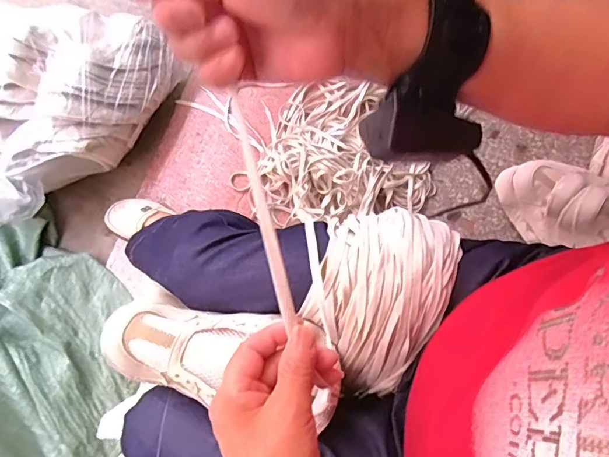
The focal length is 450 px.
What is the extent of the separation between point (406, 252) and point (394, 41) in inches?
8.30

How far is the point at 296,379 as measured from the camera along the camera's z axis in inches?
10.31

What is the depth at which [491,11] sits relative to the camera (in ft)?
0.782

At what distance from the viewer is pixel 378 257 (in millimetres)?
401

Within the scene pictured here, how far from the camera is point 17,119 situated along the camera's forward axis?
0.786 meters

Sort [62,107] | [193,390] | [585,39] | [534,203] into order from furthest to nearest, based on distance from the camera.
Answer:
[534,203] → [62,107] → [193,390] → [585,39]

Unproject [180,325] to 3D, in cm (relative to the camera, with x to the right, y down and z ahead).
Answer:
(-11.6, 9.1, 41.9)

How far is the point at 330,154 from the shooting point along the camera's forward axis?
0.855 m

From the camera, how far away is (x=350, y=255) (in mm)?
411

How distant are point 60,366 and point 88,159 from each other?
362mm

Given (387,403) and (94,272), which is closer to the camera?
(387,403)

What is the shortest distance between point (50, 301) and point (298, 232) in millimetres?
584

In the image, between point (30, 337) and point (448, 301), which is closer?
point (448, 301)

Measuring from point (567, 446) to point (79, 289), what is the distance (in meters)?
0.828

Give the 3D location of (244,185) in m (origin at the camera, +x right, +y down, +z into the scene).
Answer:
(-0.119, -0.085, 0.886)

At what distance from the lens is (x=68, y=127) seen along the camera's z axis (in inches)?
29.71

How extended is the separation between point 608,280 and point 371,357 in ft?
0.817

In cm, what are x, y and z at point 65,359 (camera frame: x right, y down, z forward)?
(-41.5, 22.8, 77.6)

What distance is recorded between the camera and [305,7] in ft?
0.683

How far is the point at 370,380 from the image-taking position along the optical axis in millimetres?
422

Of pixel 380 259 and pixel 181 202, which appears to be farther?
pixel 181 202

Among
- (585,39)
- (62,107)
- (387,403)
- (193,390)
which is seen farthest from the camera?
(62,107)

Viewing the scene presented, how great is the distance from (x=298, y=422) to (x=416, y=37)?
0.214m
